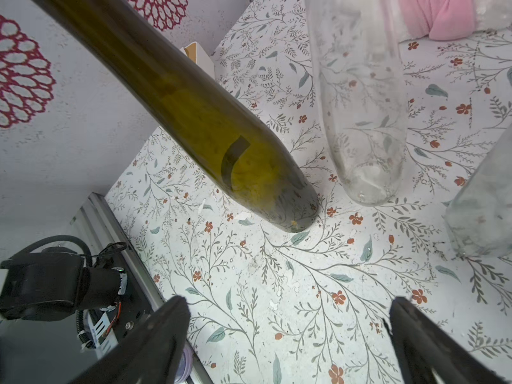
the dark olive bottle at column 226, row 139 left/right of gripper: Left
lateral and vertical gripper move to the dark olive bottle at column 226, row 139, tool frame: Left: 5 centimetres, up: 5 centimetres
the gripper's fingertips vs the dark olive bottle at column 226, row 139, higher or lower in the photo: Lower
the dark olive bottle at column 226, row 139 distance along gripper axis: 9 centimetres
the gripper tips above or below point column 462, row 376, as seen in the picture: Above
